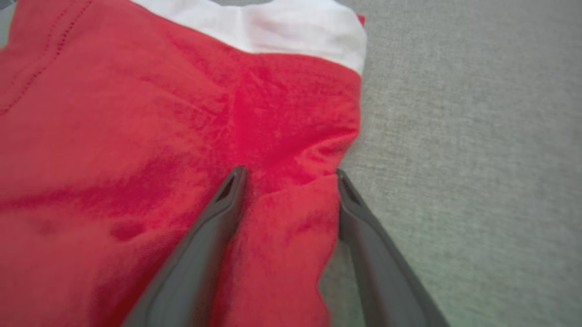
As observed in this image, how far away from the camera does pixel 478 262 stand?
7.5 centimetres

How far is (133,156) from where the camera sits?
3.56 inches

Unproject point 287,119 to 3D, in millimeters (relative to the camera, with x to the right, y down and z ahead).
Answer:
(-1, -19, 101)

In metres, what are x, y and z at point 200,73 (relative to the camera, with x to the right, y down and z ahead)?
(-0.045, -0.044, 0.114)

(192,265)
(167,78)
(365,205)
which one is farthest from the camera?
(167,78)

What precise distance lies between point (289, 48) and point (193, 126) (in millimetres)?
57

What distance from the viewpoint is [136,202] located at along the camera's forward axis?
0.088 metres

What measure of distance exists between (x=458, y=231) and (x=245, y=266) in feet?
0.256

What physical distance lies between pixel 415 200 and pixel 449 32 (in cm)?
12.0

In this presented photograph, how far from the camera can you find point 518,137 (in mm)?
95

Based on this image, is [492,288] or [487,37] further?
[487,37]

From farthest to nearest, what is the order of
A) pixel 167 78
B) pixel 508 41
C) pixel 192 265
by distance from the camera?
pixel 508 41 > pixel 167 78 > pixel 192 265

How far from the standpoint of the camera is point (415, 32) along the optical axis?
5.49 inches

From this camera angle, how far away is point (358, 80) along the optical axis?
101mm

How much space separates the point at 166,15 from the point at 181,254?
12.8 cm

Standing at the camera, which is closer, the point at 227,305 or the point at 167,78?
the point at 227,305

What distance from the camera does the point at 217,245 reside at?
0.072 meters

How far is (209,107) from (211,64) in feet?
0.081

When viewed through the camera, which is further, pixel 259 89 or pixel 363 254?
pixel 259 89

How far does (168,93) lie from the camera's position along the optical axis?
4.07 inches

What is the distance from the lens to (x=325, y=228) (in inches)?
3.22

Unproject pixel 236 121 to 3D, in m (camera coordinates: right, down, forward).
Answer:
(-0.026, -0.019, 0.108)

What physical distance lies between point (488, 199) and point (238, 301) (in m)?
0.100
